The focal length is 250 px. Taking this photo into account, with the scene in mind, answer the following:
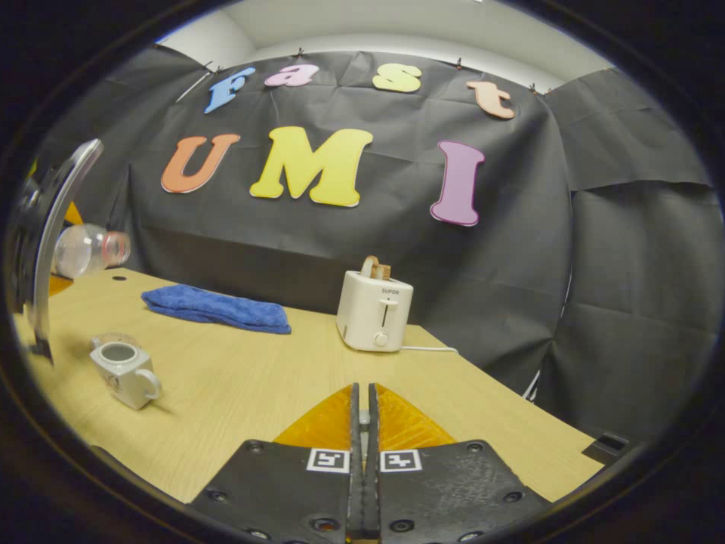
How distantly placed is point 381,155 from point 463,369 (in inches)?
27.49

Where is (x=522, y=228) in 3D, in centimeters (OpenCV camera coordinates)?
(50.6, -16.9, 66.7)

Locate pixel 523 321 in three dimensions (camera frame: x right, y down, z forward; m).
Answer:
(0.524, 0.167, 0.673)

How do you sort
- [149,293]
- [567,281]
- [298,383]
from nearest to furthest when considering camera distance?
[298,383] < [149,293] < [567,281]

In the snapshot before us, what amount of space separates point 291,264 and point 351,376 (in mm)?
453

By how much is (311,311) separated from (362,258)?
240 mm

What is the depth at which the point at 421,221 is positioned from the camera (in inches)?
27.71

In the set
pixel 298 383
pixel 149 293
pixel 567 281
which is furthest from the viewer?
pixel 567 281

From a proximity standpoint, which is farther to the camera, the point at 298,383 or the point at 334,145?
the point at 334,145

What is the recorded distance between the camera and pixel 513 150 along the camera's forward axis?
2.148ft

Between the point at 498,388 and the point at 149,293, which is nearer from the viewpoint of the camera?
the point at 498,388

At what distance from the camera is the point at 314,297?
28.90 inches

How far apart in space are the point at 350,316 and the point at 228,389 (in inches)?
11.48

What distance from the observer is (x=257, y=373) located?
0.308 meters

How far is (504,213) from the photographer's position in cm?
67.3

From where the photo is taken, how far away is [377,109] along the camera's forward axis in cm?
69.6

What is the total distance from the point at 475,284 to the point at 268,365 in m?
0.614

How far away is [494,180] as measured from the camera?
671mm

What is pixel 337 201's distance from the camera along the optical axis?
27.74 inches

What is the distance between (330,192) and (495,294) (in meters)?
0.603

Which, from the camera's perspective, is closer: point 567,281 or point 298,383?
point 298,383

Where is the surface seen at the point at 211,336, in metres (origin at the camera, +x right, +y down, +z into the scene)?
(-0.282, 0.129, 0.387)

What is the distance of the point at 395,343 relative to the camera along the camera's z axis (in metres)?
0.491
